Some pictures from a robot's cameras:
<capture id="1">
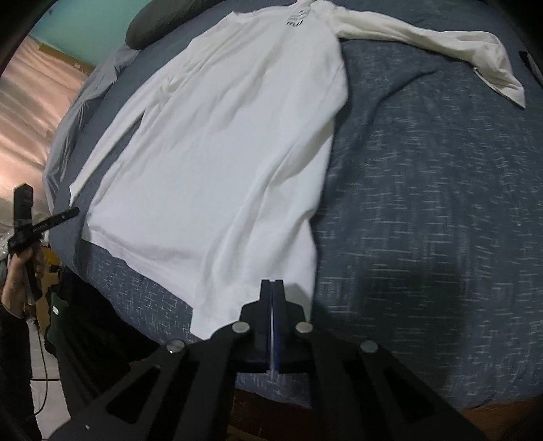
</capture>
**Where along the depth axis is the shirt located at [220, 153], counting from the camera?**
20.8 centimeters.

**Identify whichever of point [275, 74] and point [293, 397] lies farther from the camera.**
Point [275, 74].

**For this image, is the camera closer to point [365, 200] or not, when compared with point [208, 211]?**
Yes.

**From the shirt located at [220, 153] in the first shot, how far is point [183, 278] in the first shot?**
13.7 centimeters.

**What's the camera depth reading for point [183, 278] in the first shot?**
19.1 centimeters.

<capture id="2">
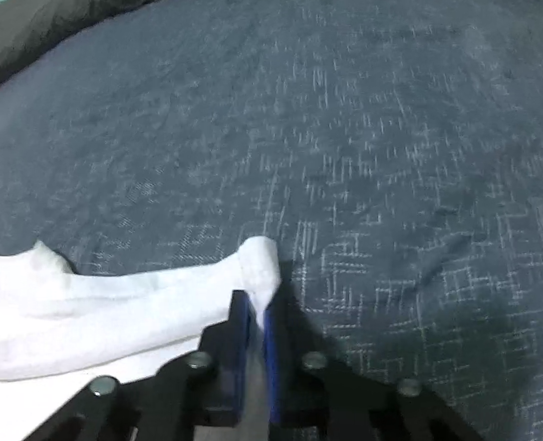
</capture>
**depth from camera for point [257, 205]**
15.7 centimeters.

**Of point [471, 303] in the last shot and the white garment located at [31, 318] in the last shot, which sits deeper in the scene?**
The white garment located at [31, 318] in the last shot.

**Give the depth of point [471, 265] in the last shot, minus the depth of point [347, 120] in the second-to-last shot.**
-4.7 centimeters.

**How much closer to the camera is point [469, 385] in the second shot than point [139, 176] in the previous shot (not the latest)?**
17.9 centimeters.

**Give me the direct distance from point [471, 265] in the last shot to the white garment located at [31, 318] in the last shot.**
25.1 centimeters.

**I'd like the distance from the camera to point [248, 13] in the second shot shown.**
33.9 centimeters.

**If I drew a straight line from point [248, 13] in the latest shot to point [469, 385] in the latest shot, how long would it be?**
43.2 centimeters.

